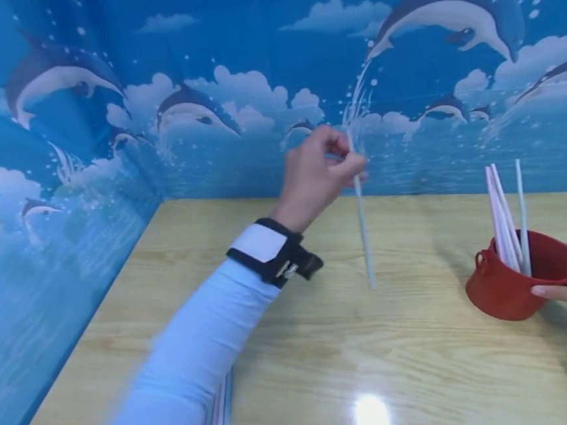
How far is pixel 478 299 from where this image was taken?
46.9 cm

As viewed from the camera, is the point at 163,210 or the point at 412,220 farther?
the point at 163,210

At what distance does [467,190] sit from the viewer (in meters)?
0.655

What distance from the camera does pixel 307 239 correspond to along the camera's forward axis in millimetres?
595

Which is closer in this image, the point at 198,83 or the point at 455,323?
the point at 455,323

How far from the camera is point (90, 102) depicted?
0.500 metres

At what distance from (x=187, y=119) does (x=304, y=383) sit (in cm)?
50.3

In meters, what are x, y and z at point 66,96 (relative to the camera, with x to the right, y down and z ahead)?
(-0.330, -0.195, 0.469)

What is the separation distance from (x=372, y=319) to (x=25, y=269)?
20.20 inches

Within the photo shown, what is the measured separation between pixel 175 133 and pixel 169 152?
2.05 inches

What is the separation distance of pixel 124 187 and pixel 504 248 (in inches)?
25.80

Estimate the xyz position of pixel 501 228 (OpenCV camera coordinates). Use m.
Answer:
(0.295, 0.025, 0.433)

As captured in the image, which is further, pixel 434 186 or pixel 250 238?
pixel 434 186

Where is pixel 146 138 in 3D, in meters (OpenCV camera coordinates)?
(-0.258, -0.155, 0.583)

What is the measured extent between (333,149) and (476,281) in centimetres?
31.4

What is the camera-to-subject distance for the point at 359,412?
37.4 cm

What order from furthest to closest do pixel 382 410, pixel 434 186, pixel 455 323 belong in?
1. pixel 434 186
2. pixel 455 323
3. pixel 382 410

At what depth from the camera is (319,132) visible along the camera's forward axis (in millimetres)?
319

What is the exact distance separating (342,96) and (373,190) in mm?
261

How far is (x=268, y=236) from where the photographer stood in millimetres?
281

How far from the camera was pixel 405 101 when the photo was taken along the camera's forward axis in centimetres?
50.2

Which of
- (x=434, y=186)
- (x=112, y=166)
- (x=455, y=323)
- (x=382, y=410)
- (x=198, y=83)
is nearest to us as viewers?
(x=382, y=410)

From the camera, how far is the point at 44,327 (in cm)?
43.9
